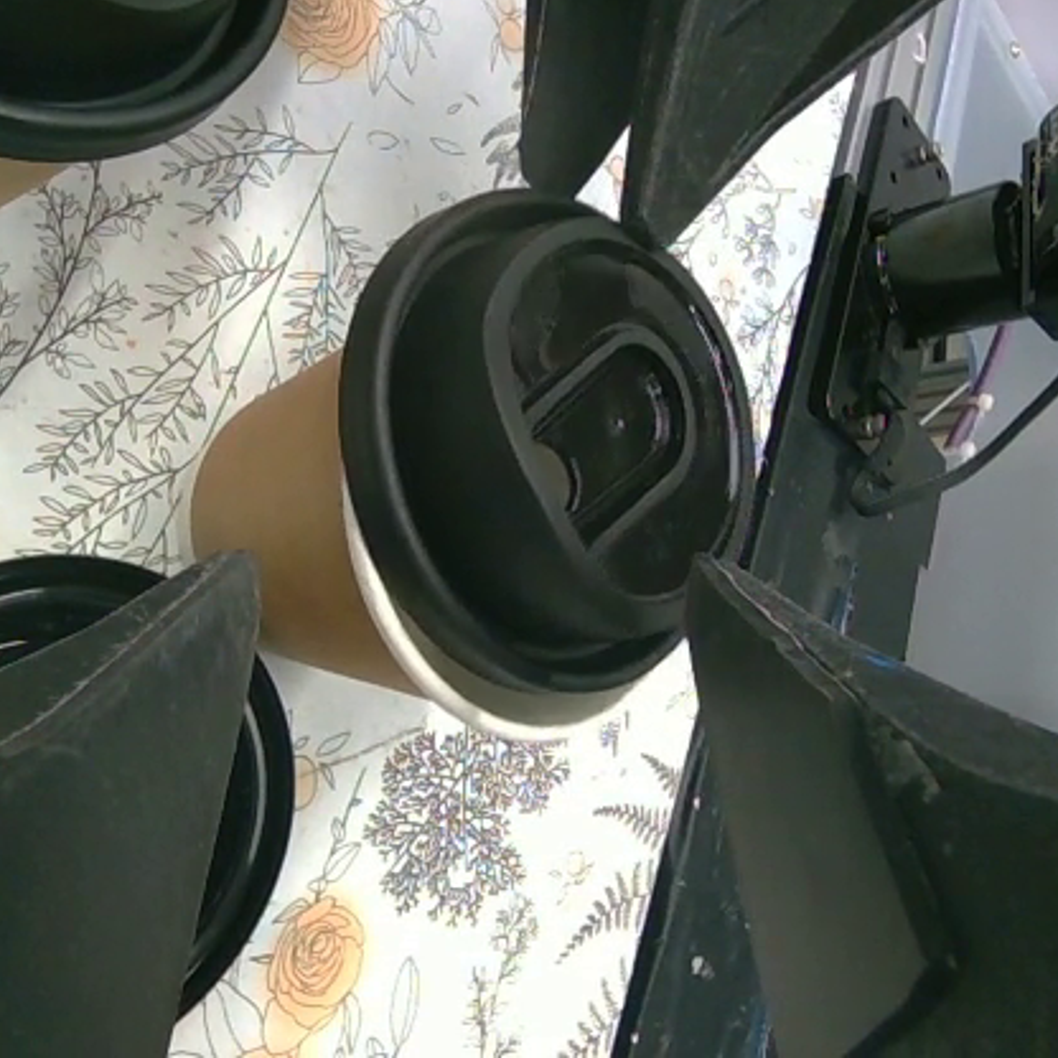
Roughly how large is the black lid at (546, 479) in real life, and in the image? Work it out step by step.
Actual size ≈ 8.2 cm
Opposite edges: (546, 199), (546, 687)
Size in the image = 687 - 199 = 488 px
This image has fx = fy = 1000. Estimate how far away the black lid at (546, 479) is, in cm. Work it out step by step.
Depth = focal length × actual size / size in the image = 1000 × 8.2 / 488 = 16.8 cm
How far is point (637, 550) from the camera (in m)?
0.162
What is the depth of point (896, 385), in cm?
45.7
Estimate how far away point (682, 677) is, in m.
0.343
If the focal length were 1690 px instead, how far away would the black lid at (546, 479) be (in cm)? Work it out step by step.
Depth = focal length × actual size / size in the image = 1690 × 8.2 / 488 = 28.4 cm
